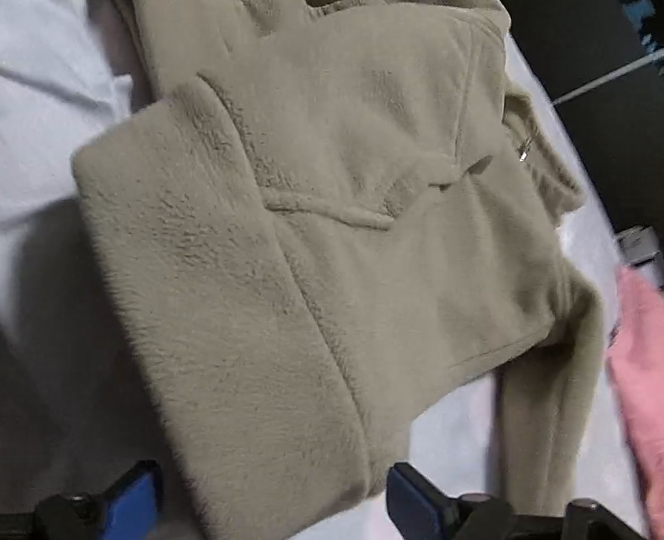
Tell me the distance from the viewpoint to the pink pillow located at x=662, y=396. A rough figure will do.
The range from the camera to the pink pillow located at x=662, y=396 is 842 millimeters.
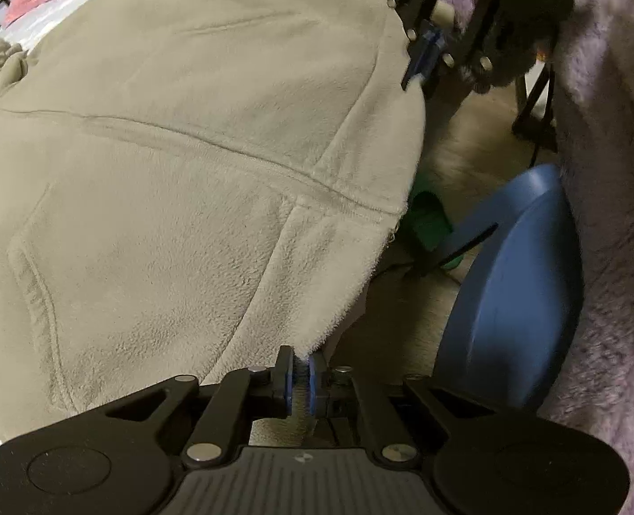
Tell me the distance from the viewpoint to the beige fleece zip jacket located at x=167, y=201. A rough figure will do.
The range from the camera to the beige fleece zip jacket located at x=167, y=201 is 165 millimeters.
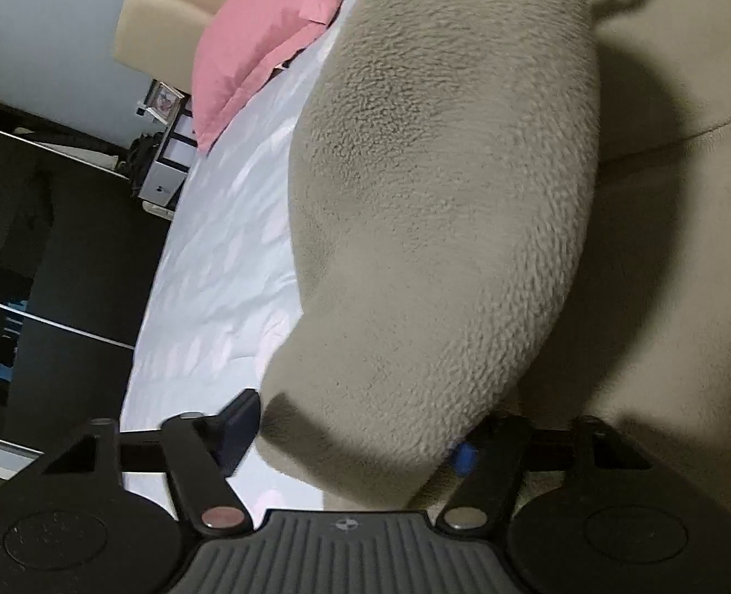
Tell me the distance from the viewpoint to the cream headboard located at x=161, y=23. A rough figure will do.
The range from the camera to the cream headboard located at x=161, y=23 is 1047 millimeters.
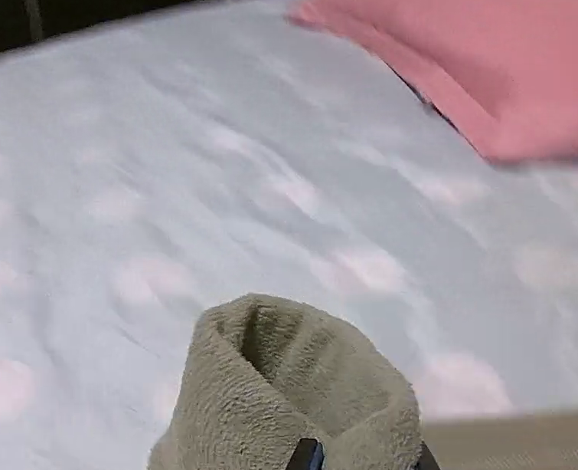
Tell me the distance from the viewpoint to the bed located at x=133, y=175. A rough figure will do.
The range from the camera to the bed located at x=133, y=175 is 649 millimeters.
